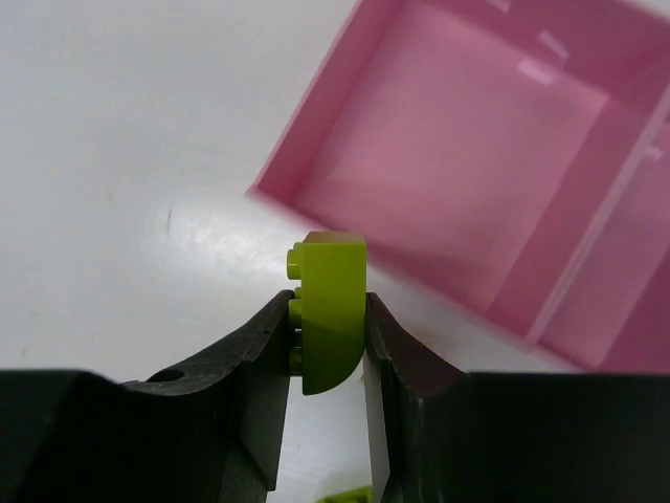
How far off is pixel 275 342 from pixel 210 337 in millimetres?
182

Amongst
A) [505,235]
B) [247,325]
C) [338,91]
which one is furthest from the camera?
[505,235]

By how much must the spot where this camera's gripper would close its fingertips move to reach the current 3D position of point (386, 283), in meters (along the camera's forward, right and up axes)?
(0.112, 0.033, -0.003)

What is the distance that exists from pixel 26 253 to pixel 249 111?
18.1 cm

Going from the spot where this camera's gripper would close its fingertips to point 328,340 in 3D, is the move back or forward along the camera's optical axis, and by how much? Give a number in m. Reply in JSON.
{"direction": "back", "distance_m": 0.026}

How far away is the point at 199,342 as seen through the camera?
268 millimetres

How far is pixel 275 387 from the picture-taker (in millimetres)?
102

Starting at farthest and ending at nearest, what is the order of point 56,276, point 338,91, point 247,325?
point 56,276, point 338,91, point 247,325

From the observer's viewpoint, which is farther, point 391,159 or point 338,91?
point 391,159

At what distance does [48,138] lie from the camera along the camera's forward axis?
279mm

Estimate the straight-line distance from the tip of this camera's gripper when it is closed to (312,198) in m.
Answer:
0.126

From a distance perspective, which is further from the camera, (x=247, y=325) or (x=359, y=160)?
(x=359, y=160)

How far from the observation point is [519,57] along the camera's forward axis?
0.842ft

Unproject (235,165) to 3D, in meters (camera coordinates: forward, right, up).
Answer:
(0.270, -0.072, 0.055)

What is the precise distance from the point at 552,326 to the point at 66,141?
0.341 m

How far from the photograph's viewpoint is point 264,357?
0.090 m

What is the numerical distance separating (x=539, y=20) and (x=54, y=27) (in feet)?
1.038

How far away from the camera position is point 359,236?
12.9 centimetres

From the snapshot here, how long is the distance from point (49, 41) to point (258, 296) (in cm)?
22.9

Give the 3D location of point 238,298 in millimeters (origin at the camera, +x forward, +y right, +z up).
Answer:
(267, -69, -32)

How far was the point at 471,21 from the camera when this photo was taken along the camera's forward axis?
25.8 cm

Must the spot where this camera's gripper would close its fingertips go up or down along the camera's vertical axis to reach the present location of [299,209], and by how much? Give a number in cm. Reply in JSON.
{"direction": "up", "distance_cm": 4.4}

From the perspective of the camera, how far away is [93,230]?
27.5cm

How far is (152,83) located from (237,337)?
0.802 feet

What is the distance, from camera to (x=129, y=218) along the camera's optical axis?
0.274 metres

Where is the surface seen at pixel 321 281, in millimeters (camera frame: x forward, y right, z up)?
(120, -7, -10)
